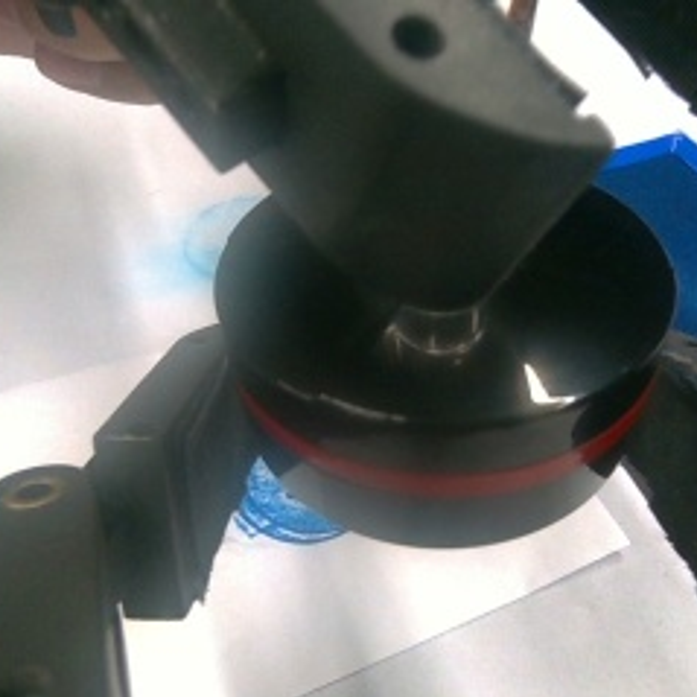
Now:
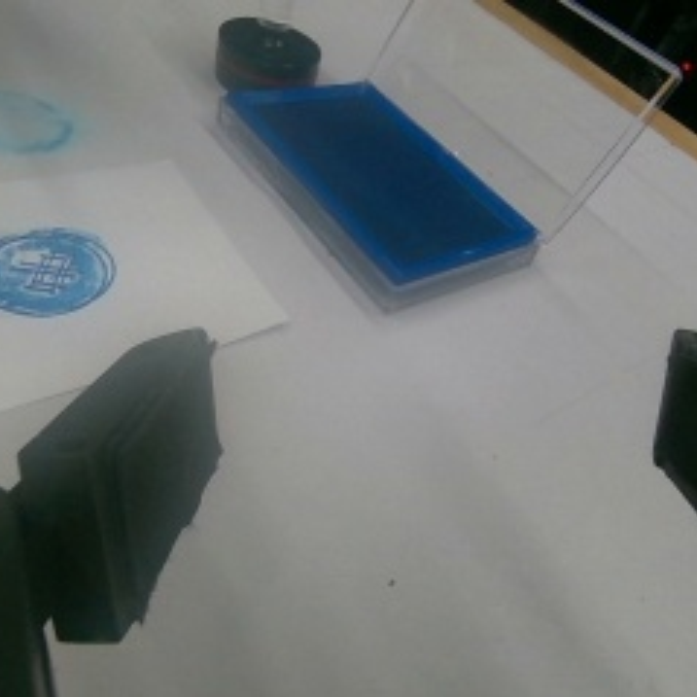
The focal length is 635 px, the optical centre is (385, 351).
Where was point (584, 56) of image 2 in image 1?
out of view
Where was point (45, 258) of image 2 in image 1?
hidden
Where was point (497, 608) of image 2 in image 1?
out of view
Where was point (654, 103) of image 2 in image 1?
out of view
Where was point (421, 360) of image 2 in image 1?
out of view
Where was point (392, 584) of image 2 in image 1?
out of view
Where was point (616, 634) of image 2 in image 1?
out of view
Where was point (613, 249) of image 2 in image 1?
out of view
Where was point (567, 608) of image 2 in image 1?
out of view
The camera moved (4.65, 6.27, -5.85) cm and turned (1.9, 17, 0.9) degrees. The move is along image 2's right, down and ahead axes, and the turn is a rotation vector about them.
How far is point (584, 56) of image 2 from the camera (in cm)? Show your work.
Same point in image 1: out of view, so can't triangulate
Depth ≈ 27.2 cm
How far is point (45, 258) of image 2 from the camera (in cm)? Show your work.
Same point in image 1: hidden, so can't triangulate
Depth ≈ 21.3 cm
